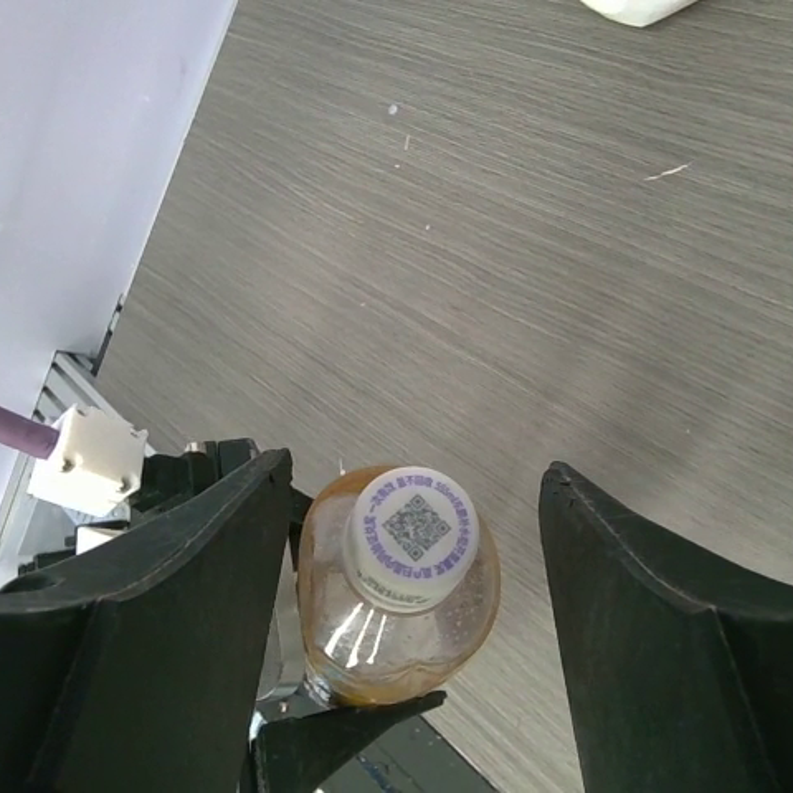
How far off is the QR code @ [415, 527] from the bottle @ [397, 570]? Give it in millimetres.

I get 11 millimetres.

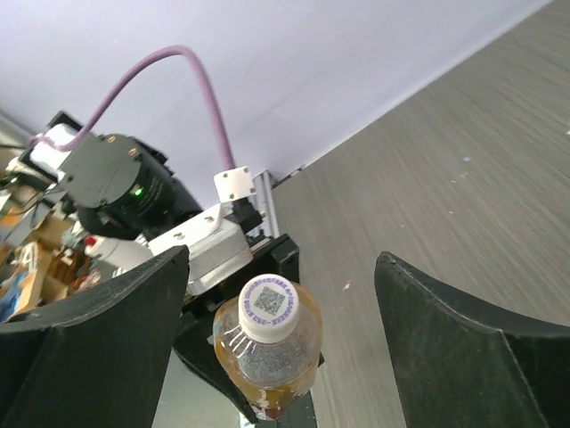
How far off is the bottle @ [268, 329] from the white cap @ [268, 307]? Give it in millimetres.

I get 10 millimetres.

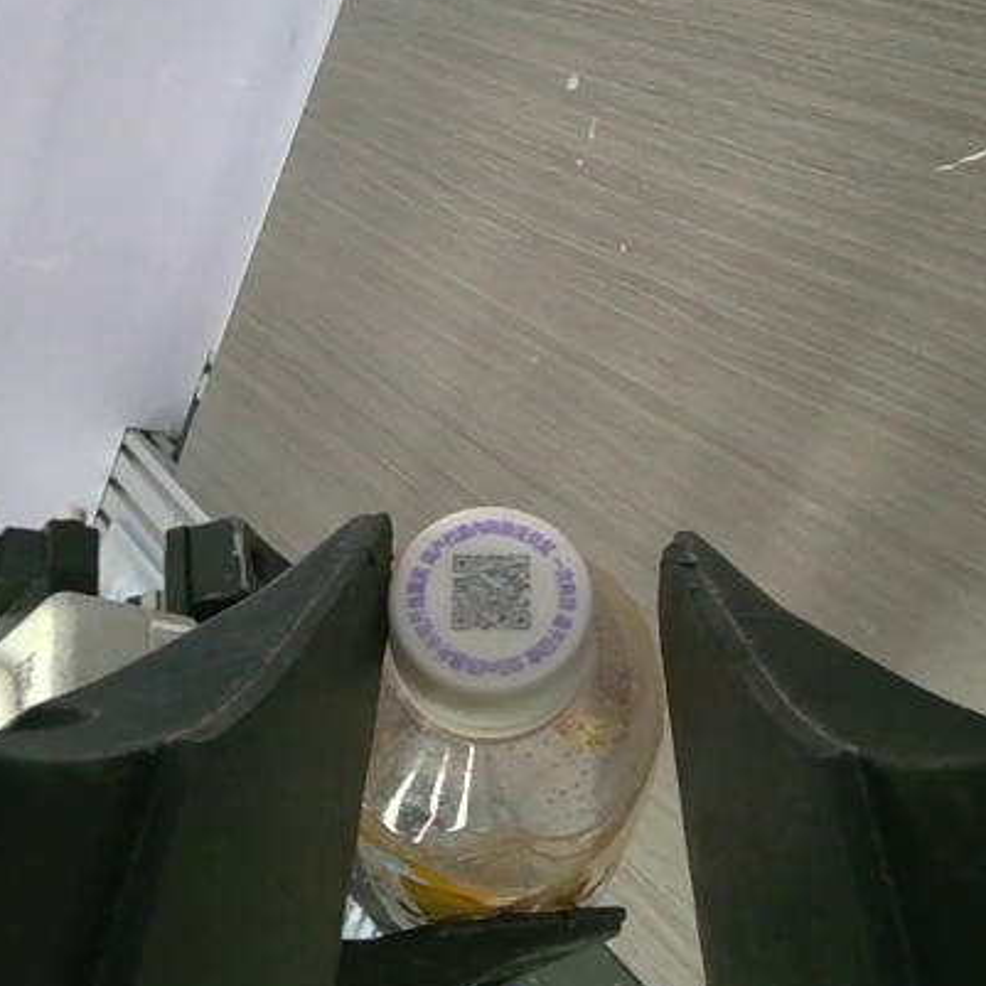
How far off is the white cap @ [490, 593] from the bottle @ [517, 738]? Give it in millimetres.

I get 23 millimetres.

